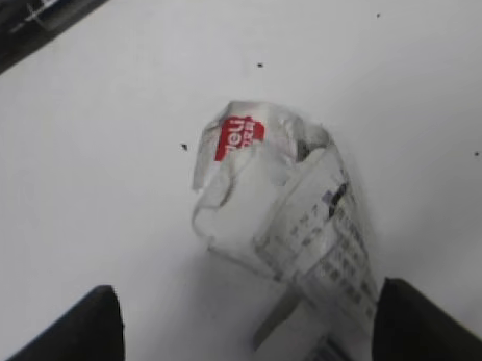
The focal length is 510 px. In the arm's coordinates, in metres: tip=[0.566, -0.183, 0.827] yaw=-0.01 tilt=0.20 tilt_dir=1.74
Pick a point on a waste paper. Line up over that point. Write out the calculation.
Waste paper: pixel (284, 227)
Where the gripper would land: (252, 261)
Offset right in the image ≈ 0.010 m
Offset up in the image ≈ 0.013 m
Image right, in the arm's axes = (cos(yaw), sin(yaw)) = (cos(-0.01), sin(-0.01)) = (1.000, -0.010)
Image up, in the arm's axes = (-sin(yaw), cos(yaw)) = (0.010, 1.000)
Move = offset right × image right + offset up × image up = 0.010 × (1.000, -0.010) + 0.013 × (0.010, 1.000) = (0.010, 0.013) m
Goal = tip + move = (0.566, -0.183) + (0.010, 0.013) = (0.576, -0.170) m
Distance to move = √(0.010² + 0.013²) = 0.016 m
Already lined up (within 0.02 m)? 0.016 < 0.02, so yes
